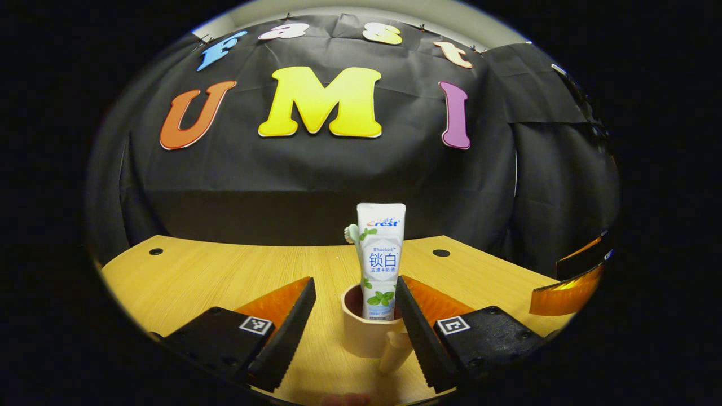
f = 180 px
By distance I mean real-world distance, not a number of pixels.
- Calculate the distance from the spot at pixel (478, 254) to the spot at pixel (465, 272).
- ~14.4 centimetres
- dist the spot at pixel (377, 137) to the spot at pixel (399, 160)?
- ~10.1 centimetres
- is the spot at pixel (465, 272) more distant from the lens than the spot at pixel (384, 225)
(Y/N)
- Y
